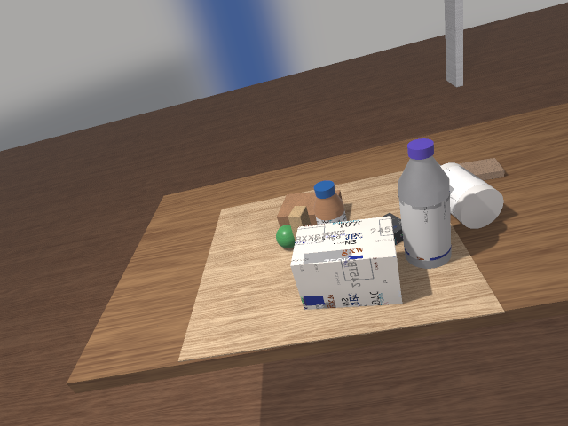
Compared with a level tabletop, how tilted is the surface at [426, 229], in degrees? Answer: 90
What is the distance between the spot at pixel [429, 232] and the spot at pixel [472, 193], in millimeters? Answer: 104
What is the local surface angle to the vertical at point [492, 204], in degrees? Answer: 0
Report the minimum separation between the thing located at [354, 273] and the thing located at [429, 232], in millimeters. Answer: 14
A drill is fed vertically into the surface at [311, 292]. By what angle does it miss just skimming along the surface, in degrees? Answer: 0
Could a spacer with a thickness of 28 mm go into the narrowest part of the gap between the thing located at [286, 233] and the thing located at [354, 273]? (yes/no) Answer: Yes.
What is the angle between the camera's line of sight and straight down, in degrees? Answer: 58
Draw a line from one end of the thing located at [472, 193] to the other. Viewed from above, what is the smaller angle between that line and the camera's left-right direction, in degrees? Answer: 79
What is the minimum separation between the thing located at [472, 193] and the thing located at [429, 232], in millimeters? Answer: 33
